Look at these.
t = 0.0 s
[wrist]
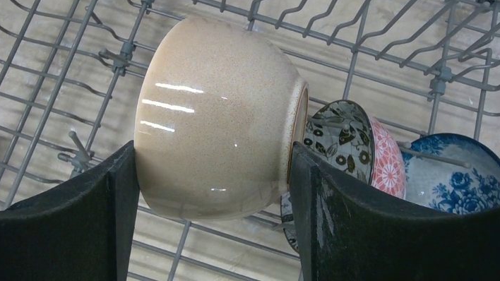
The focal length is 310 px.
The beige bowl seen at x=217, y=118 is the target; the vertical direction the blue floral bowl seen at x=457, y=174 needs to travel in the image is up.
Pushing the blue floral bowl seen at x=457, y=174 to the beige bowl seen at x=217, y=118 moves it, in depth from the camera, closer
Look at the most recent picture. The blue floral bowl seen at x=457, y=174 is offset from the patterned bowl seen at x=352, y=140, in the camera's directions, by 8.4cm right, 2.8cm down and 1.0cm back.
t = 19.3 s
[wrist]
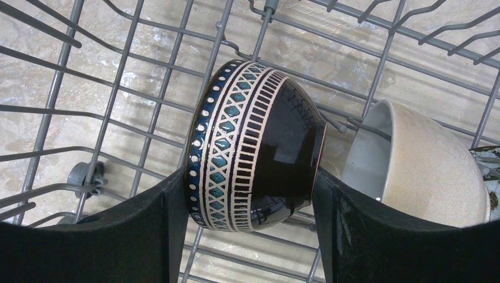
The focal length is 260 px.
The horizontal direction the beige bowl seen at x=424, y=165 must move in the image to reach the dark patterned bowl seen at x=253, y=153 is left.
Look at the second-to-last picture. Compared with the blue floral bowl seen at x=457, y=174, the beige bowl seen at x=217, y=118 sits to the left in the photo.
